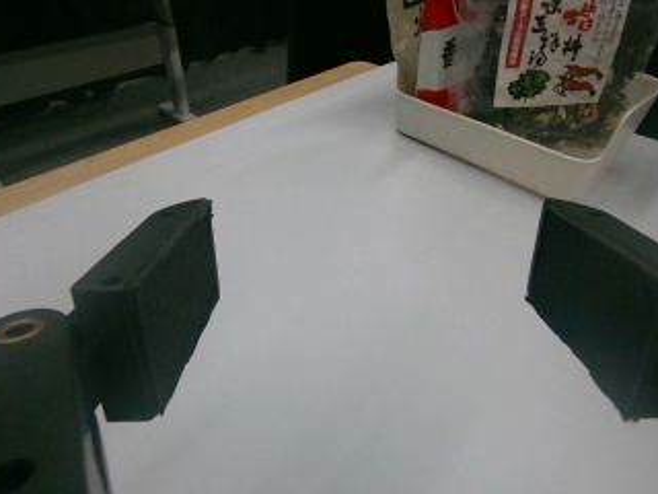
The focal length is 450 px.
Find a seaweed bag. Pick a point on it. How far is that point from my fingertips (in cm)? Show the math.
Where the fingertips would meet: at (365, 228), depth: about 10.8 cm
Seaweed bag: at (531, 62), depth: about 40.8 cm
Ahead = object depth - fingertip depth = 40.8 - 10.8 = 30.0 cm
Right of the fingertips: about 16.6 cm
Down from the fingertips: about -16.5 cm
Distance = sqrt(ahead^2 + right^2 + down^2) = sqrt(30.0^2 + 16.6^2 + (-16.5)^2) = 38.1 cm
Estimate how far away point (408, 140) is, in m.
0.505
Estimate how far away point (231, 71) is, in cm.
244.6
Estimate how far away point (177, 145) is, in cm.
46.9
